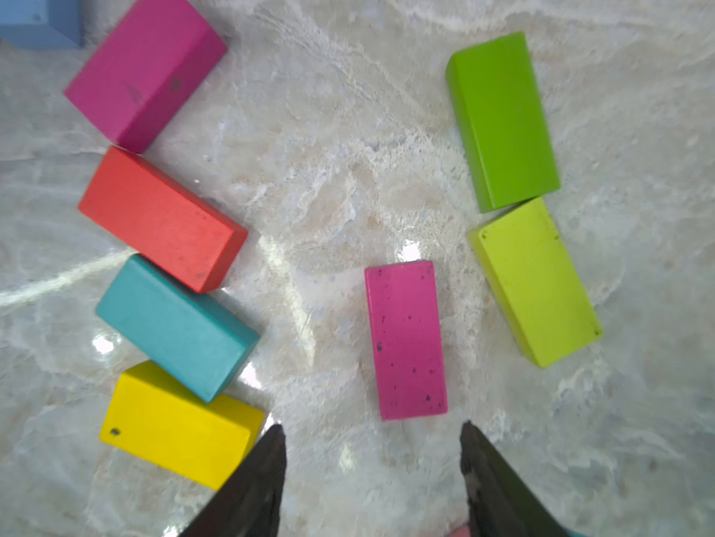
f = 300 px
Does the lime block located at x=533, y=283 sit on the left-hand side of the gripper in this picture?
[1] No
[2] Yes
1
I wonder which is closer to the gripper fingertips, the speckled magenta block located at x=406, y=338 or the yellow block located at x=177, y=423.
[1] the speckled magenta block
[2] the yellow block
1
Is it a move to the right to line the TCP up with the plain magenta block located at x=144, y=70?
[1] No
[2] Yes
1
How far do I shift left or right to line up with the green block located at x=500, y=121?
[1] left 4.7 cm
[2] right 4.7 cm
2
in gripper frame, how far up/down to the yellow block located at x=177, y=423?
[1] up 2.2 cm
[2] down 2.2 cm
2
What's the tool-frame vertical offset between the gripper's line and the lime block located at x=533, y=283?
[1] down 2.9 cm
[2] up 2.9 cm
2
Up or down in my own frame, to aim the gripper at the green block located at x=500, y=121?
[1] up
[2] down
1
